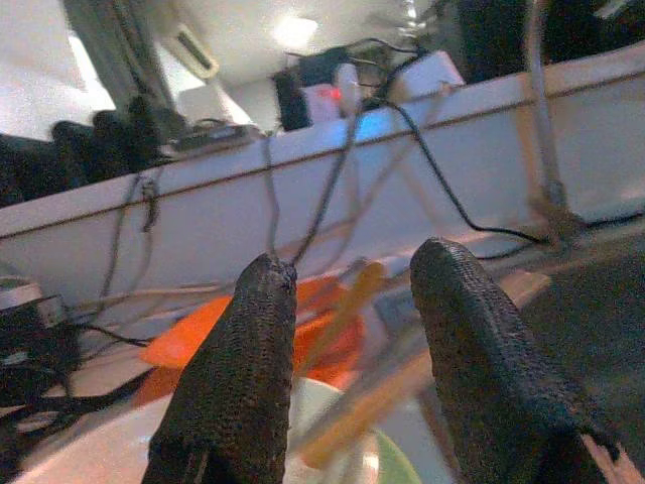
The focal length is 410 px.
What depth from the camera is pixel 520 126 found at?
0.530m

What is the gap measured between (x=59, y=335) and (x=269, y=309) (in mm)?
540

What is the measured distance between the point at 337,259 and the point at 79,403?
32.6 centimetres

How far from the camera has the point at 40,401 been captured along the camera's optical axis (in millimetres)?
408

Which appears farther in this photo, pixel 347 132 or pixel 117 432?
pixel 347 132

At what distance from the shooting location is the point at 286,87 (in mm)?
582

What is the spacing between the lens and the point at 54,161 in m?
0.587

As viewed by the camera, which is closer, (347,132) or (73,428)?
(73,428)

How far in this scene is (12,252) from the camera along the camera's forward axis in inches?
21.68

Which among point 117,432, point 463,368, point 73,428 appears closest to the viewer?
point 463,368

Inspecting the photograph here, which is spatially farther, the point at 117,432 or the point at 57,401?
the point at 57,401

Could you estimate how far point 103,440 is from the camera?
0.200m

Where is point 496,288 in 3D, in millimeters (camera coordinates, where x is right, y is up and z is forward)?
(32, -9, 77)

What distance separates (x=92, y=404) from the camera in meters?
0.390

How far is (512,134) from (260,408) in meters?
0.558

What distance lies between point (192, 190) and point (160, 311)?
0.170m

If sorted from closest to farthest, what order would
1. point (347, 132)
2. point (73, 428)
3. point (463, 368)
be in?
point (463, 368)
point (73, 428)
point (347, 132)

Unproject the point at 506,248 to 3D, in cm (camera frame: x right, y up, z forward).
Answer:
(24.0, -0.9, 54.0)

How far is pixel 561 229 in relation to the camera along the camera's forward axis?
1.612ft

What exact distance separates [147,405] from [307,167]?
365 millimetres

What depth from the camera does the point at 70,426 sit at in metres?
0.371

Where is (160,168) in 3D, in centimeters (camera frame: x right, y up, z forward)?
(-21.2, 9.3, 52.3)

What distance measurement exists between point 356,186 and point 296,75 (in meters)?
0.193
